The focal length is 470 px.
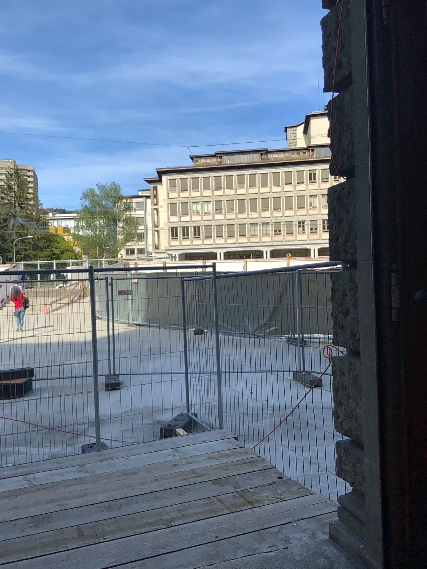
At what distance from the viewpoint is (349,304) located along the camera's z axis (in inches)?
106

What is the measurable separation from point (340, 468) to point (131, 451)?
2.34m

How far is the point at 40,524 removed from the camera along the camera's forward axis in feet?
10.2

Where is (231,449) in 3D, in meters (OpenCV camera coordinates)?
(0.17, 1.58, 4.40)

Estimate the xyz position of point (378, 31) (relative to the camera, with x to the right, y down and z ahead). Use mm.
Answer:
(684, -1022, 1962)

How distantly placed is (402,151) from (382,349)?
2.67 feet

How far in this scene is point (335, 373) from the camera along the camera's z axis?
2.86 metres

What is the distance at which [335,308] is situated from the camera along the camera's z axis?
9.36 feet

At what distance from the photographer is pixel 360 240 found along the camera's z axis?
245 cm

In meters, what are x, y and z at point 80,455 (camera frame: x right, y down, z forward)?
(-1.24, 1.66, 4.44)

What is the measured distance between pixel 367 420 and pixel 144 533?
158 centimetres

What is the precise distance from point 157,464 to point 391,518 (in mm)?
2503

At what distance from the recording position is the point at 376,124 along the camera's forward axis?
1989 mm

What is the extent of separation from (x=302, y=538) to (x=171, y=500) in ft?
3.27

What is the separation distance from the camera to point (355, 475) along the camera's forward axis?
260 cm

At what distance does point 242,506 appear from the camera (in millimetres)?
3260

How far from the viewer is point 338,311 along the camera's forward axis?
111 inches
